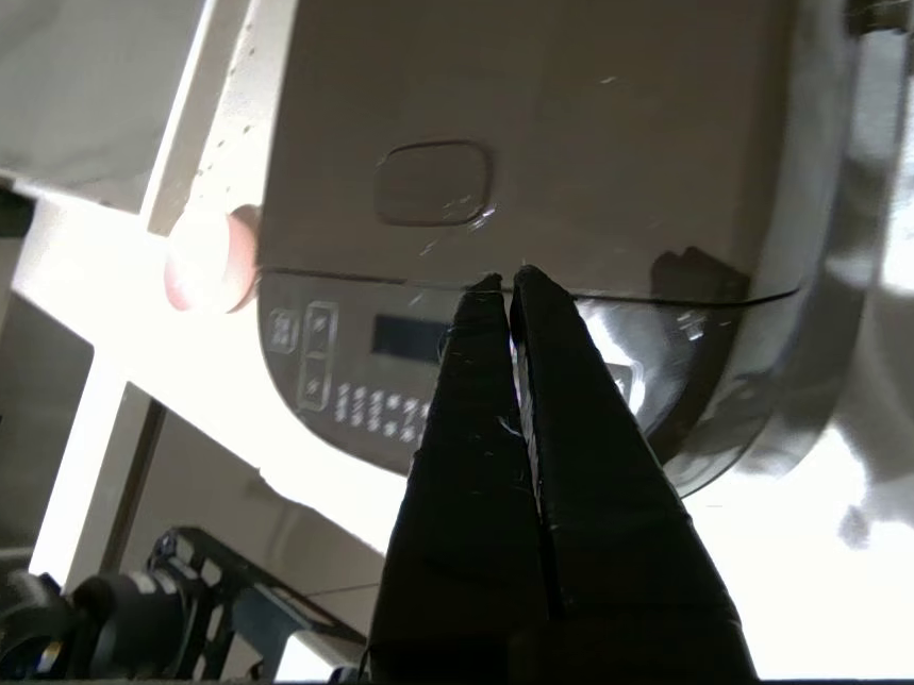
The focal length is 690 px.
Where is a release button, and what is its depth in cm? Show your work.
Location: (432, 184)
Endpoints: (434, 141), (434, 228)
Apparent span = 228 - 141 = 87 px
Actual span ≈ 3.5 cm
Distance = focal length * actual span / apparent span = 690 * 3.5 / 87 = 27.8 cm
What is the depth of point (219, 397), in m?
0.67
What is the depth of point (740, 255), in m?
0.20
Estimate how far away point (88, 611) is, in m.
0.54
